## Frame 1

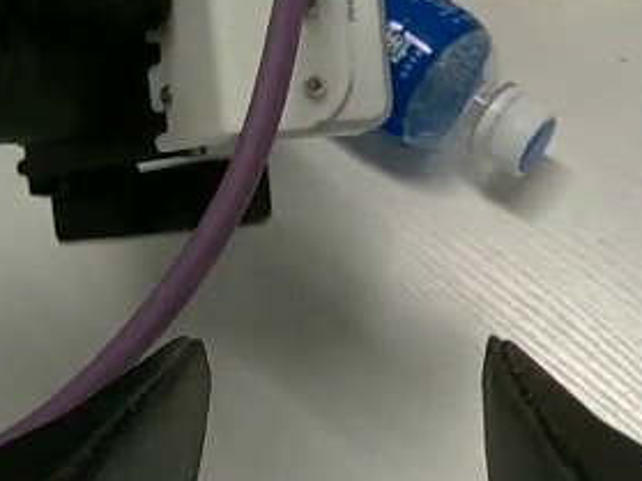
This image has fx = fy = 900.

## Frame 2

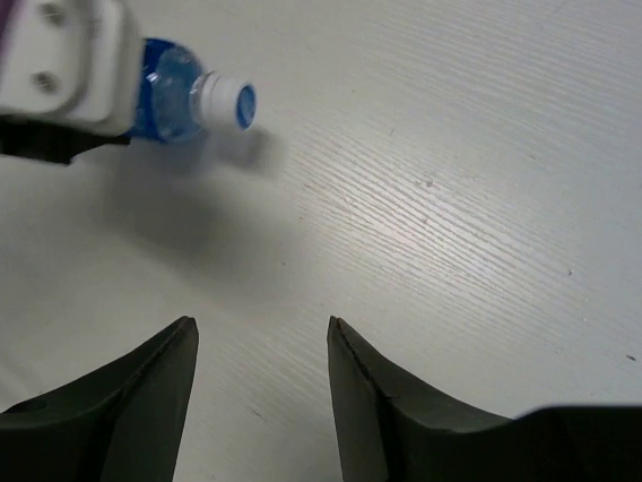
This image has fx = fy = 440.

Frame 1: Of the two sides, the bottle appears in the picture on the right.
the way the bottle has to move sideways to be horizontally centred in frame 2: right.
